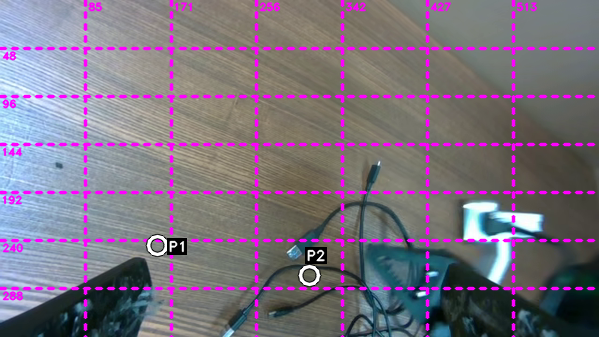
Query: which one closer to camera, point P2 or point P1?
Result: point P1
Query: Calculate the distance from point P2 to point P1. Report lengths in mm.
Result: 161
